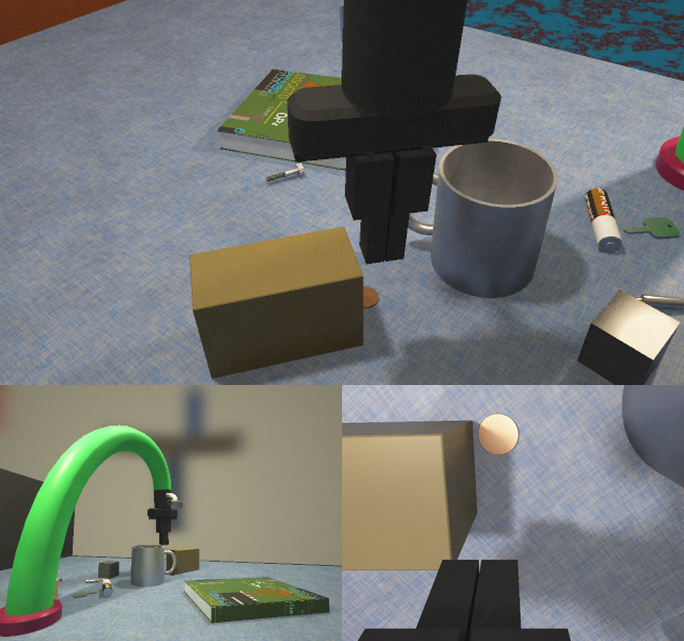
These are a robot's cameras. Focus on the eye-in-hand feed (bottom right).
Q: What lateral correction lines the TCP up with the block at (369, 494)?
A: 4.3 cm left.
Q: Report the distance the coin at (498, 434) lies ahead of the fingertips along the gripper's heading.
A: 9.2 cm.
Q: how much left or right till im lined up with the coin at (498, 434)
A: 0.4 cm right.
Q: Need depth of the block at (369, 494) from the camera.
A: 14.3 cm.
